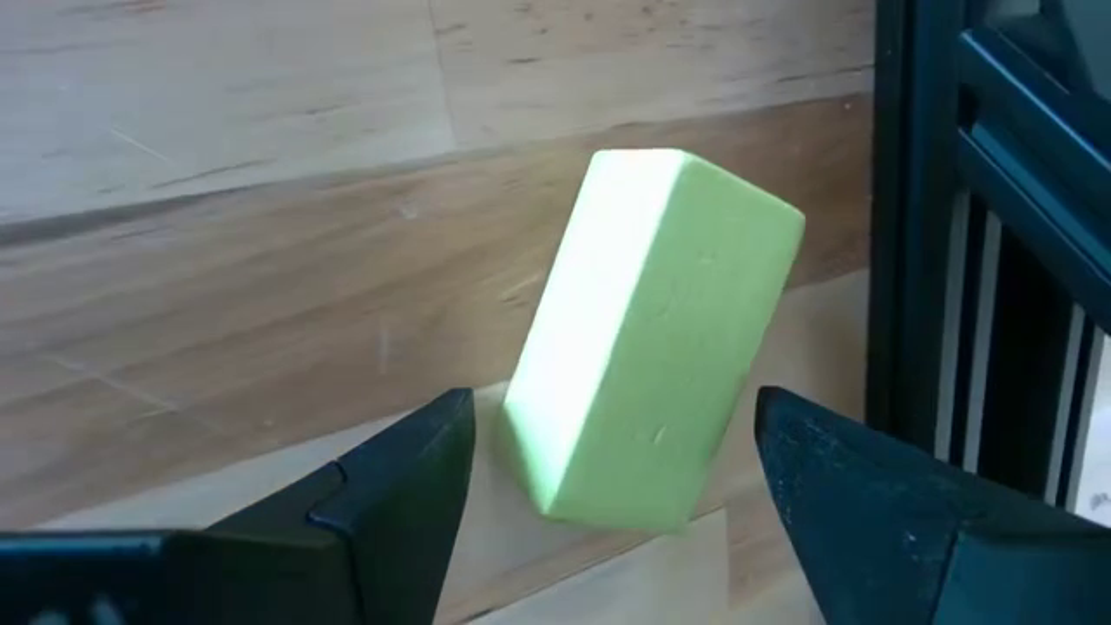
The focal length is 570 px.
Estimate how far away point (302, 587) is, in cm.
5.1
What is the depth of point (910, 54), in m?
0.122
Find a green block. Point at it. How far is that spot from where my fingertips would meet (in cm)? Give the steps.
Where the fingertips would meet: pixel (622, 411), depth ≈ 10.9 cm
Green block: pixel (681, 236), depth ≈ 8.2 cm
Forward = object depth - fingertip depth = 8.2 - 10.9 = -2.7 cm
Right of the fingertips ≈ 0.6 cm
Down from the fingertips ≈ -3.0 cm
Total distance = √(forward² + right² + down²) = √((-2.7)² + 0.6² + (-3.0)²) = 4.1 cm
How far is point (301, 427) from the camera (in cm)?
9.5
